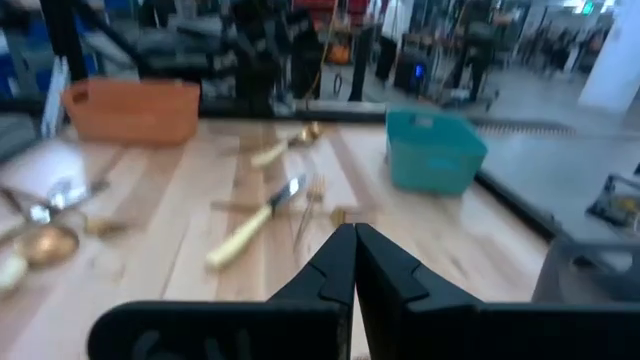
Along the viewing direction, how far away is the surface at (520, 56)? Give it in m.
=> 4.72
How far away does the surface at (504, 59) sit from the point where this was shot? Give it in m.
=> 4.74
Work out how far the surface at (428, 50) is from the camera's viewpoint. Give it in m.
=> 4.35
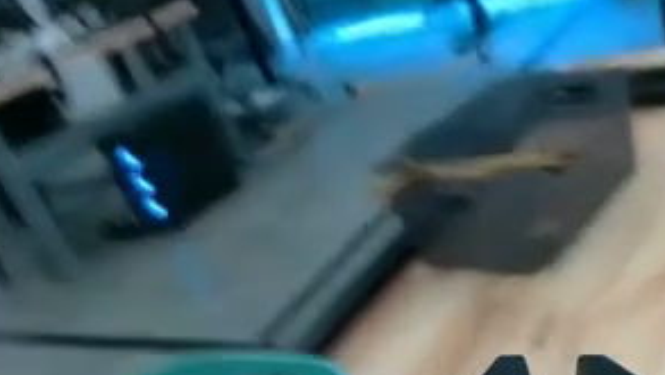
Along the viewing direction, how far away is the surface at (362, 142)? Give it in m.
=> 3.70
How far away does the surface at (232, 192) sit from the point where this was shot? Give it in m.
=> 3.71
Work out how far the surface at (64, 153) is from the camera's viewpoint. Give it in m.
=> 3.34
